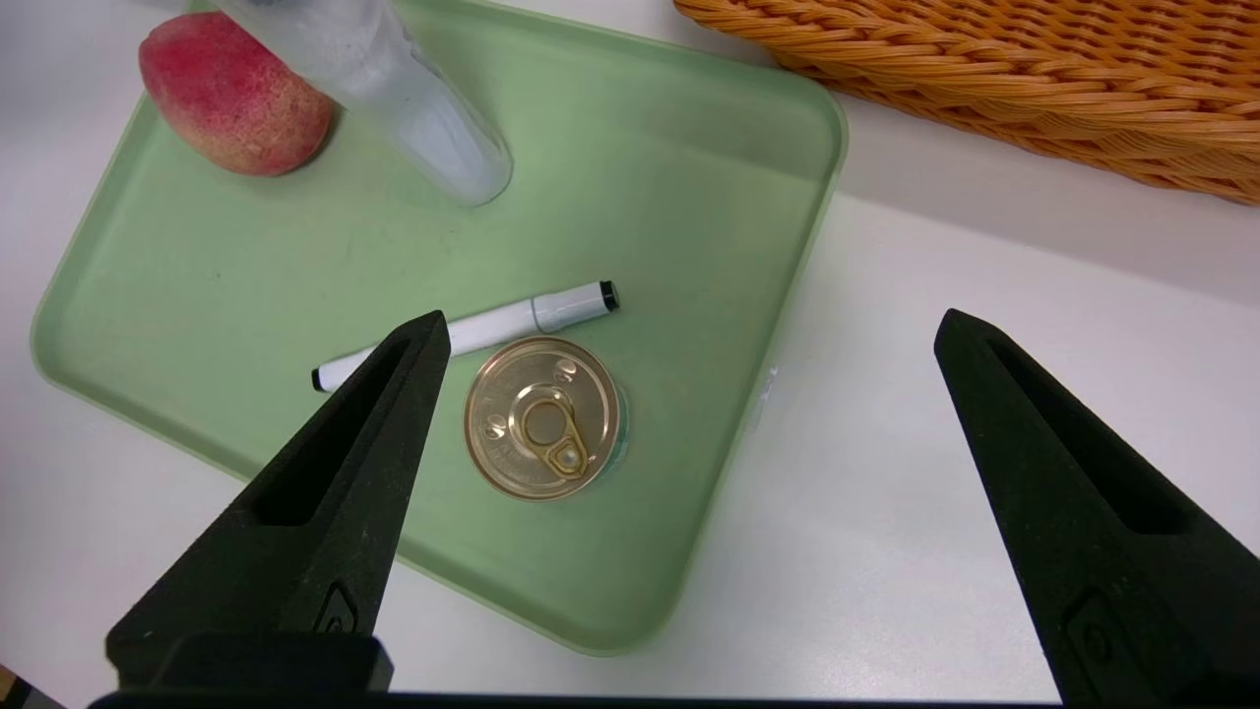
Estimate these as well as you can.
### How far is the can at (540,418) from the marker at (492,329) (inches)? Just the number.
2

